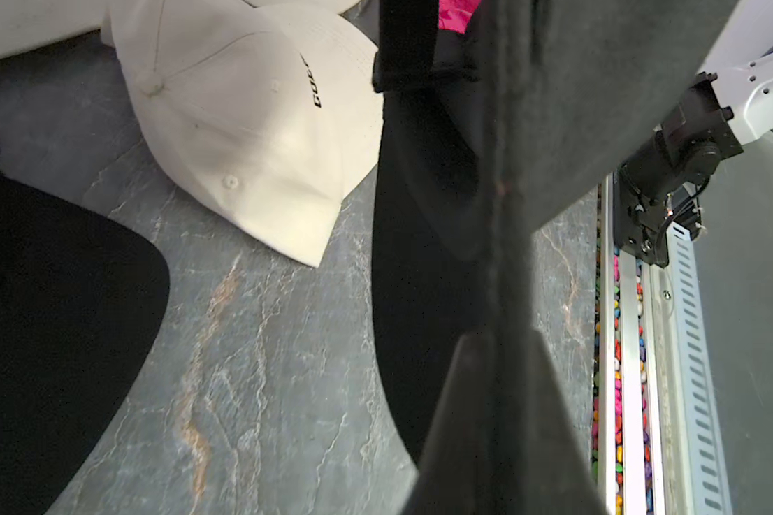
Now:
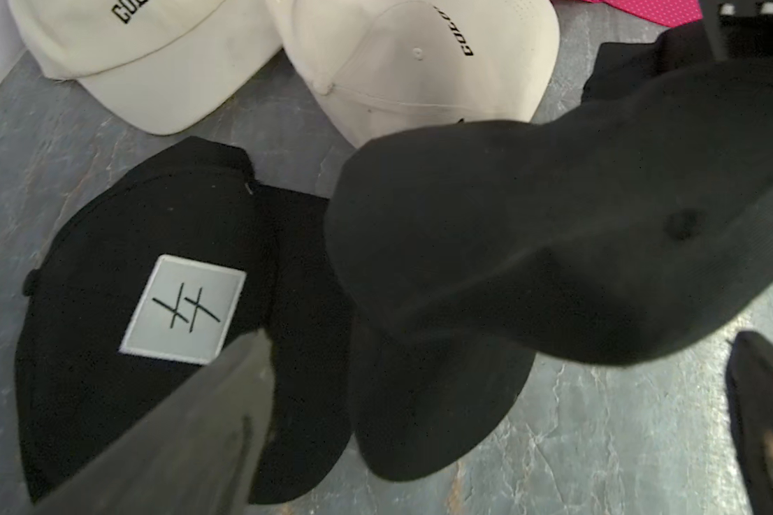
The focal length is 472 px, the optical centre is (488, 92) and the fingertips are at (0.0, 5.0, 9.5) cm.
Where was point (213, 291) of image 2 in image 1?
out of view
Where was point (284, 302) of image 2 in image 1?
out of view
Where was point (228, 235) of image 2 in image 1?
out of view
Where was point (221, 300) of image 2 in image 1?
out of view
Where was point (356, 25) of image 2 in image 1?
[210, 36]
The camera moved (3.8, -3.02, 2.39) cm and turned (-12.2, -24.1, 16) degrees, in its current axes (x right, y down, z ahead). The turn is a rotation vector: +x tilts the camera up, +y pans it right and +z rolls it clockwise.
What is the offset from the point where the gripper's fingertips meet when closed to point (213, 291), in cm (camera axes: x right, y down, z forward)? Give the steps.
Match in image 1: out of view, so can't triangulate
Estimated depth ≈ 28.5 cm
Right of the camera ≈ -16.7 cm
Down from the camera ≈ 11.3 cm
Offset = (right, down, depth) - fingertips = (-16.7, 11.3, 28.5) - (0.0, 5.0, 9.5) = (-16.7, 6.3, 19.0) cm
Between the fingers? no
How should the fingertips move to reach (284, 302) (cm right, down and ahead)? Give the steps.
Match in image 1: out of view, so can't triangulate
Estimated depth ≈ 30.3 cm
Right of the camera ≈ -13.1 cm
Down from the camera ≈ 12.6 cm
Offset = (right, down, depth) - fingertips = (-13.1, 12.6, 30.3) - (0.0, 5.0, 9.5) = (-13.1, 7.6, 20.8) cm
Between the fingers? no
